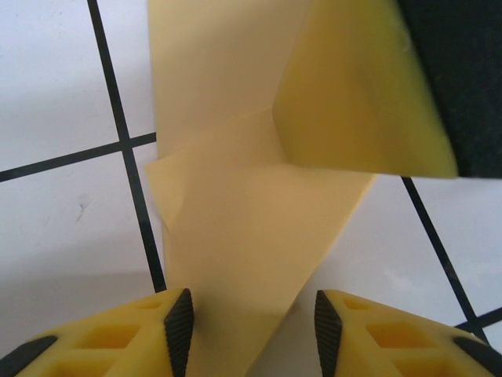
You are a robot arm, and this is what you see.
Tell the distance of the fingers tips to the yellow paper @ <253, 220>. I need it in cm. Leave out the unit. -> 3
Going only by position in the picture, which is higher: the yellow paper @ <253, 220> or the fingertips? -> the yellow paper @ <253, 220>
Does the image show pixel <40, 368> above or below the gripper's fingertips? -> below
